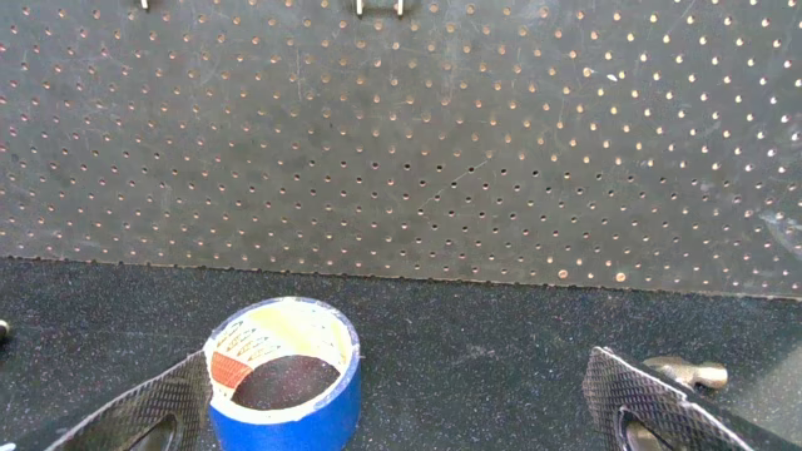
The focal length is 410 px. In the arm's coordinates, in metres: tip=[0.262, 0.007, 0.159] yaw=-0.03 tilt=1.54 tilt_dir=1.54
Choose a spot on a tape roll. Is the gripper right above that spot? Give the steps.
Tape roll: pixel (288, 326)
Where the gripper would land: below the image
Offset right in the image ≈ -0.071 m
Offset up in the image ≈ 0.133 m
Image right, in the arm's axes = (cos(yaw), sin(yaw)) = (cos(-0.03), sin(-0.03)) = (1.000, -0.030)
Image up, in the arm's axes = (-sin(yaw), cos(yaw)) = (0.030, 1.000)
Move = offset right × image right + offset up × image up = -0.071 × (1.000, -0.030) + 0.133 × (0.030, 1.000) = (-0.067, 0.135) m
New position = tip + move = (0.262, 0.007) + (-0.067, 0.135) = (0.195, 0.142) m
Length of the move = √((-0.067)² + 0.135²) = 0.151 m
Lined up (within 0.02 m)? 0.151 ≥ 0.02, so no
